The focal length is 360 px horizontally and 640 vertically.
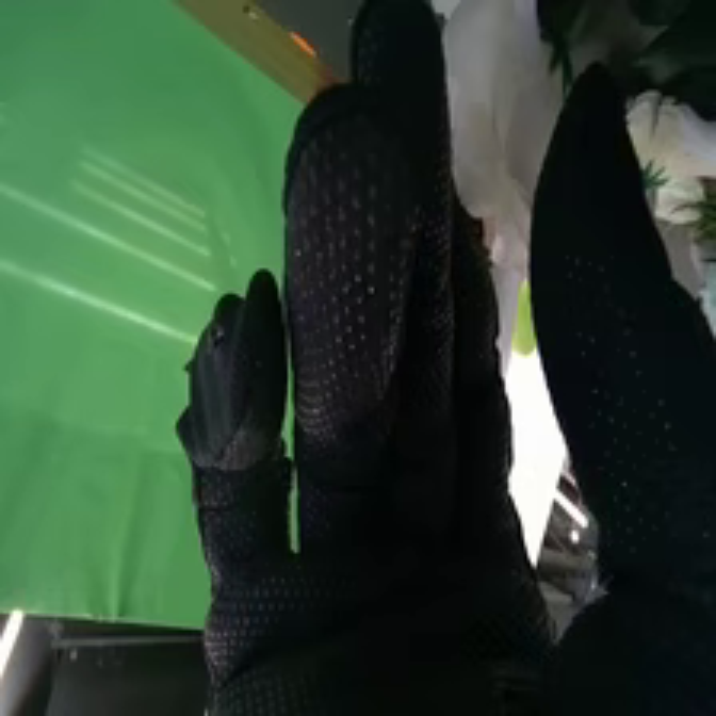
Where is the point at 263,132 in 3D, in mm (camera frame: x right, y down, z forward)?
(-302, -388, 1114)

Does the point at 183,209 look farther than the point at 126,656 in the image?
No

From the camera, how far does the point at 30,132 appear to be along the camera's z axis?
91.8cm

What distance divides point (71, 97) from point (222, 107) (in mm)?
369

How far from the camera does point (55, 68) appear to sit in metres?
0.91

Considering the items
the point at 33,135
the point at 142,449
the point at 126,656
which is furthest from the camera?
the point at 126,656

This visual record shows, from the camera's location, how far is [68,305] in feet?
3.36

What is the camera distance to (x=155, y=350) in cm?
112.9

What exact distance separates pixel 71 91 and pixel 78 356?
0.42 metres

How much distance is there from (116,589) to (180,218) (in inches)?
29.43

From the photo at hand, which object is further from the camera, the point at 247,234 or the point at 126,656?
the point at 126,656

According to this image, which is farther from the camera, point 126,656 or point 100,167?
point 126,656

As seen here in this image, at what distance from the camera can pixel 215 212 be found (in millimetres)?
1114

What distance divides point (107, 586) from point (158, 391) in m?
0.43

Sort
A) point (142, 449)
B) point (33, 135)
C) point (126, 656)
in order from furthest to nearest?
1. point (126, 656)
2. point (142, 449)
3. point (33, 135)

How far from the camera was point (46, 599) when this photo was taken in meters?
1.15

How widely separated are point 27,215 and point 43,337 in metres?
0.19

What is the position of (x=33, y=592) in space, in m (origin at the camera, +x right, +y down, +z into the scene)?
(-1.035, 0.422, 1.132)

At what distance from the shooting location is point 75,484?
3.679 feet

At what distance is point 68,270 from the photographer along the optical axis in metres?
1.01

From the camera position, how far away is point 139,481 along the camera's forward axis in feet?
3.87

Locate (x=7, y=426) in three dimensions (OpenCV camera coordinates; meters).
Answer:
(-1.011, 0.114, 1.026)

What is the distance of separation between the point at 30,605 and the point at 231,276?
34.00 inches
